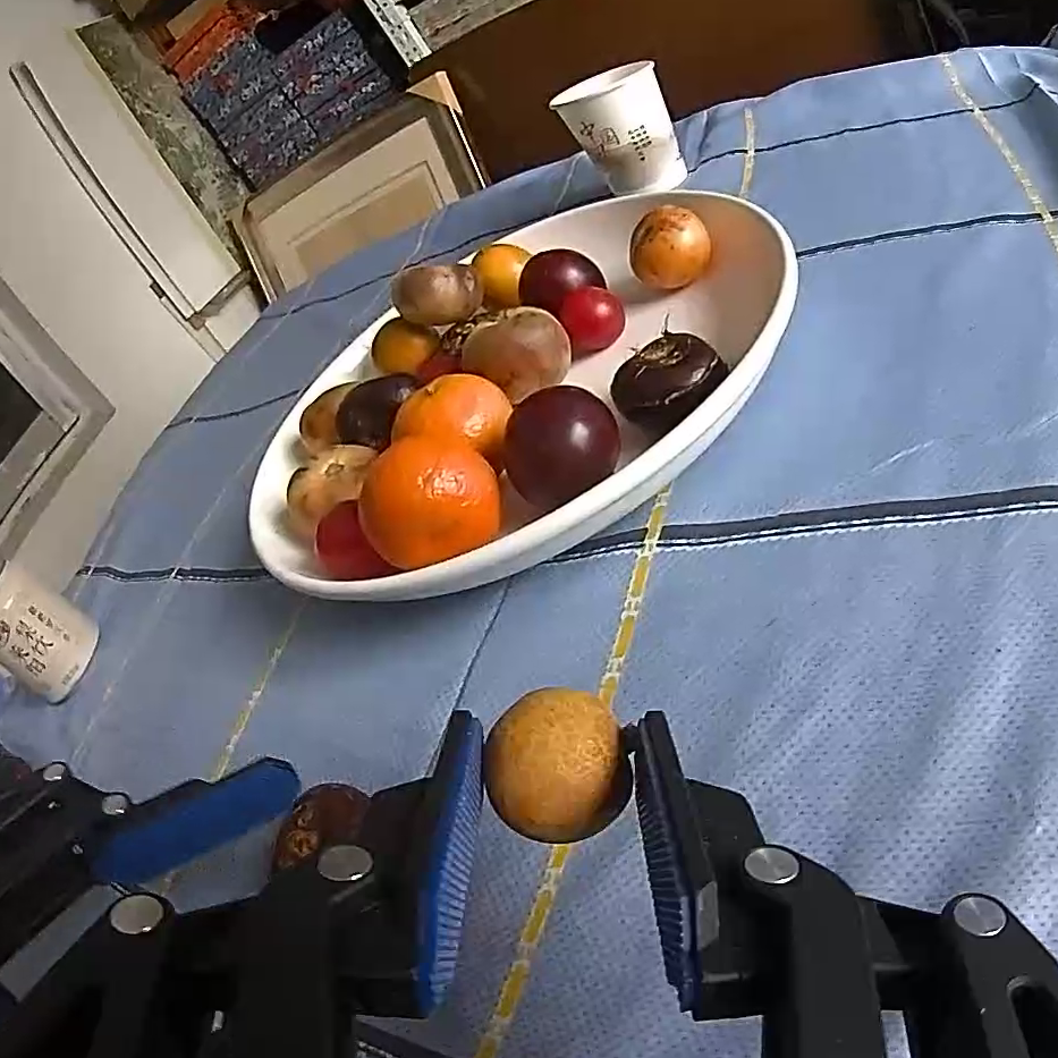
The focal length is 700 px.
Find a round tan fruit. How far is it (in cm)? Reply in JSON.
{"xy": [557, 766], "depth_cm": 11.4}
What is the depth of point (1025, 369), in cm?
18.6
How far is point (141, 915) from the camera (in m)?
0.07
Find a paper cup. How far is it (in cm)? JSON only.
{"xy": [625, 125], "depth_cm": 37.4}
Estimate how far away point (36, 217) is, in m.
1.04
